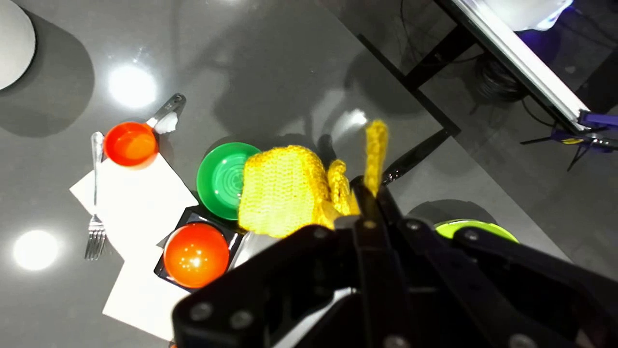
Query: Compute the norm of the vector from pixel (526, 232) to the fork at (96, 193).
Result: 72.5 centimetres
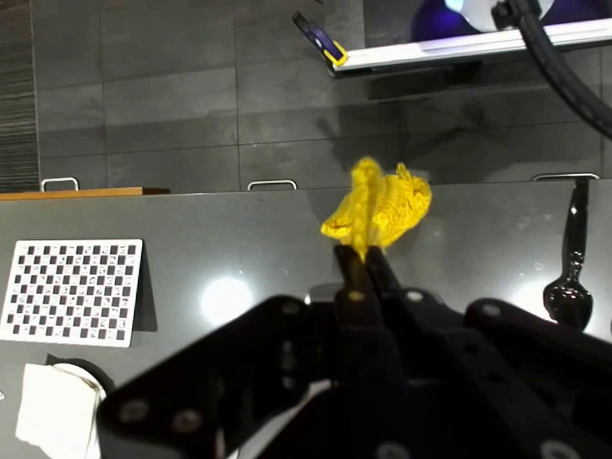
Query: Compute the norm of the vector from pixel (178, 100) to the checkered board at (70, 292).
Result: 118.1 centimetres
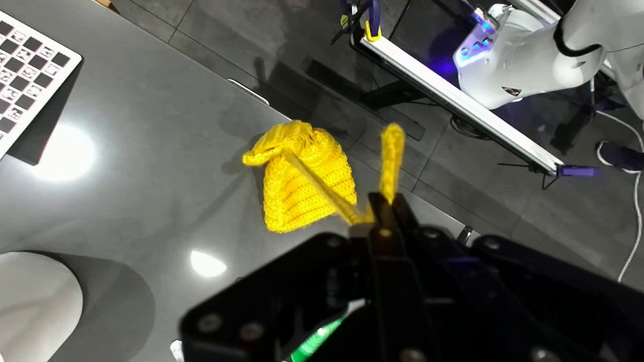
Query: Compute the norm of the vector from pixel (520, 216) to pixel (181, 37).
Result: 182.7 centimetres
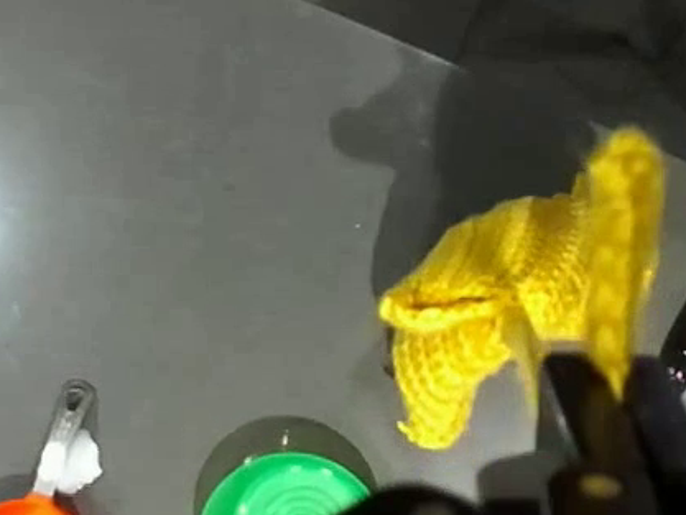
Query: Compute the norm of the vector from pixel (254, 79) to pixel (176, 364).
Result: 19.0 centimetres
